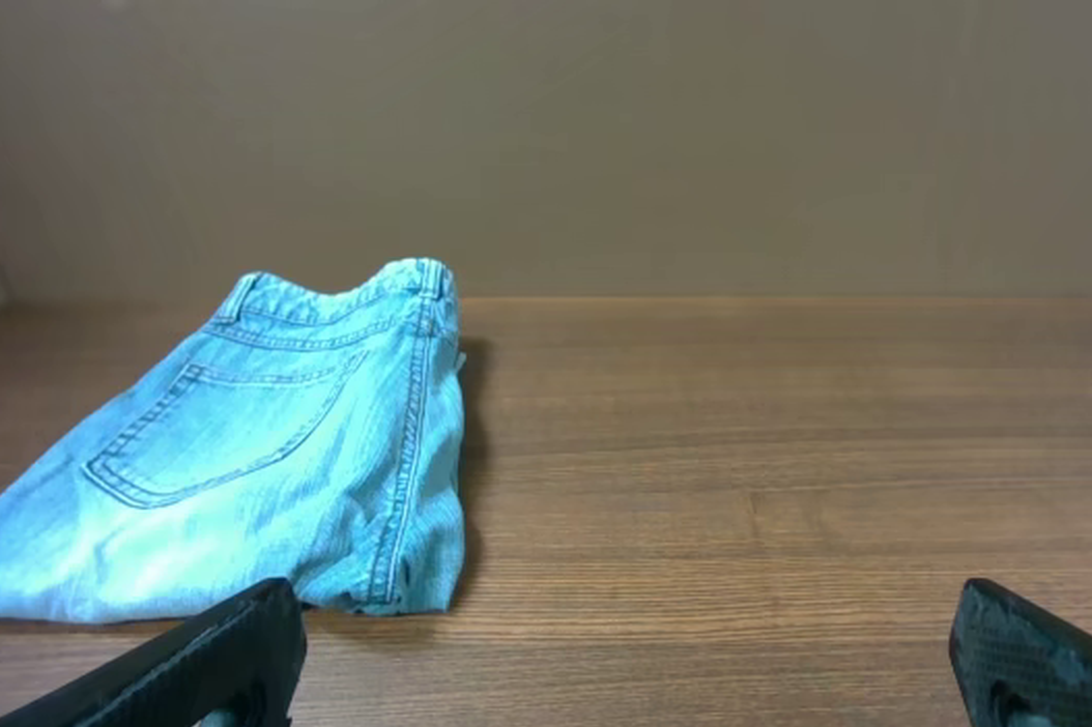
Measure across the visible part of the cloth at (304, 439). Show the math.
True size: about 22.0 cm
Endpoints: (54, 446), (460, 435)
Apparent size = sqrt((460 - 54)^2 + (446 - 435)^2) = 406 px
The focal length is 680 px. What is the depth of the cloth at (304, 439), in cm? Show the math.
Depth = focal length * true size / apparent size = 680 * 22.0 / 406 = 36.8 cm
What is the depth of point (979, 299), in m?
0.631
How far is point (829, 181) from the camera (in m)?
0.575
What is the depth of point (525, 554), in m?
0.343
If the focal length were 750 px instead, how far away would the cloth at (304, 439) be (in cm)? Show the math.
Depth = focal length * true size / apparent size = 750 * 22.0 / 406 = 40.6 cm
